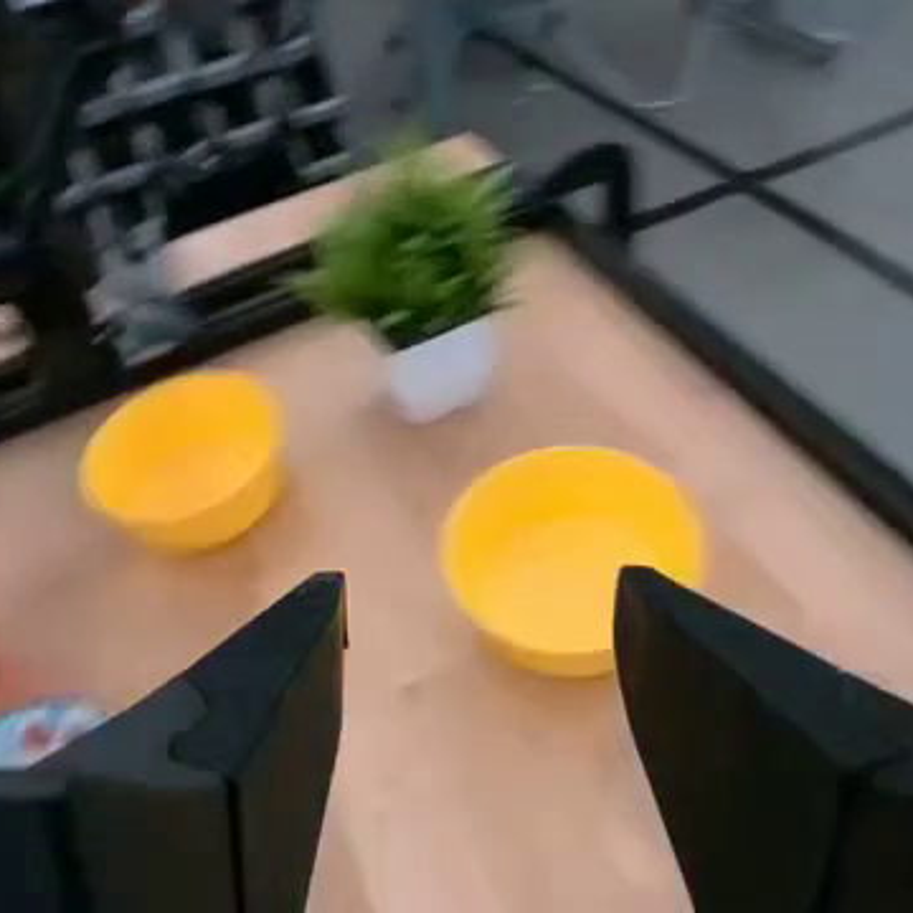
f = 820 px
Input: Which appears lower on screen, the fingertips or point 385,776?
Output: In the photo, point 385,776 appears lower than the fingertips.
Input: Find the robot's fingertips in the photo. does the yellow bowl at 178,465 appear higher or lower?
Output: The yellow bowl at 178,465 is higher in the photo.
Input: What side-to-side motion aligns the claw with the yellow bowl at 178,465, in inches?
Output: My estimate is 5.8 inches left.
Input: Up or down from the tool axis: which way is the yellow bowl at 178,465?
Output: It's down.
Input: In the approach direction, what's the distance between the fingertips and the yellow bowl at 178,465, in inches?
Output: 15.2 inches along the approach axis.
